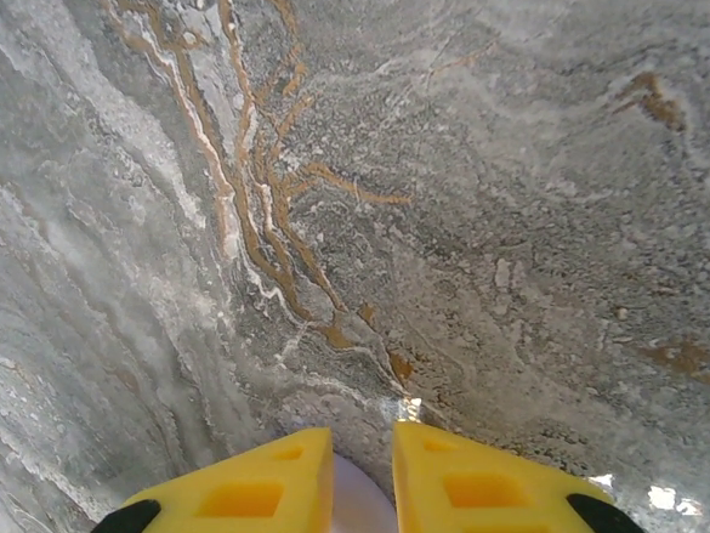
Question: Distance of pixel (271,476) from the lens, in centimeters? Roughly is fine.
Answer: 7 cm

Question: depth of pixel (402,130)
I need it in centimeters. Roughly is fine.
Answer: 8 cm

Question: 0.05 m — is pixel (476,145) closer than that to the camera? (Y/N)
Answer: N

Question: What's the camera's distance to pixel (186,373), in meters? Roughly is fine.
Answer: 0.13 m

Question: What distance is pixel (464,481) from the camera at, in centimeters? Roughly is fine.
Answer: 7 cm

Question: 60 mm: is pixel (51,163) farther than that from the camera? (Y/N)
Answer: Y

